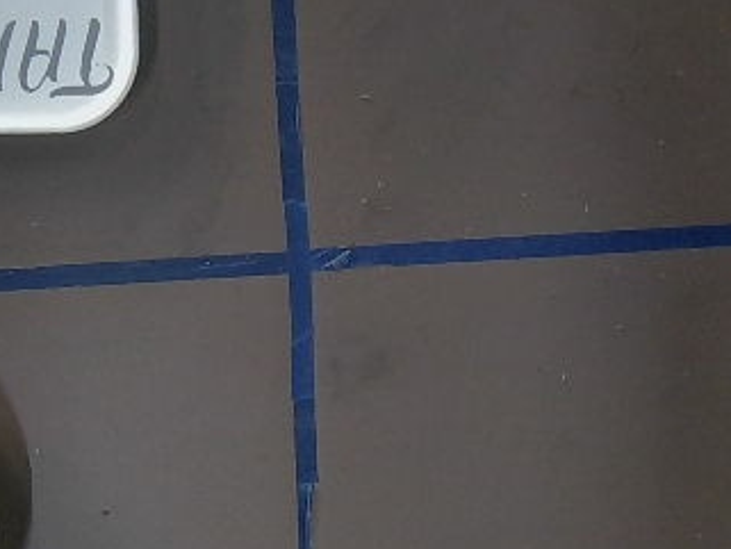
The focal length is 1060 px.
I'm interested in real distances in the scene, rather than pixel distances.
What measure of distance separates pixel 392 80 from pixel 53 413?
0.208 m

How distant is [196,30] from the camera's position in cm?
45.3

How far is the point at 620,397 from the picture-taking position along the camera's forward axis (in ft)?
1.615

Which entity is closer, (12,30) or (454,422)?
(12,30)

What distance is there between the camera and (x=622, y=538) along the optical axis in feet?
1.635

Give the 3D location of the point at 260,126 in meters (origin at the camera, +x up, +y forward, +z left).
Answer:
(0.064, 0.460, 0.045)

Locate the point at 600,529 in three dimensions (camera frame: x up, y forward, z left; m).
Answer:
(-0.118, 0.497, -0.108)

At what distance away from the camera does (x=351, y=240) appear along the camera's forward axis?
0.469 metres

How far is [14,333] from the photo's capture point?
452mm

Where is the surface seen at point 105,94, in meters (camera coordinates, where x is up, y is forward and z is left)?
(0.076, 0.446, 0.110)

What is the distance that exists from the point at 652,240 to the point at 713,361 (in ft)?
0.206

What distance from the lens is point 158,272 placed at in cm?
45.9

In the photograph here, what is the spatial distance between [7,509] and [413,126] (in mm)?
247

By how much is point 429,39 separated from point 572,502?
21.7 cm

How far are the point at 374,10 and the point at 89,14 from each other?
0.120 metres

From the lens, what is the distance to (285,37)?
45.8 centimetres

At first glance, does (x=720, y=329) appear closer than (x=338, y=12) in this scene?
No

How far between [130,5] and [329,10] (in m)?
0.083

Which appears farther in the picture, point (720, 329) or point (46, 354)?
point (720, 329)

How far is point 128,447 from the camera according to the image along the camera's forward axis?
1.520ft

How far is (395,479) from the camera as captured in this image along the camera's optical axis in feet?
1.580
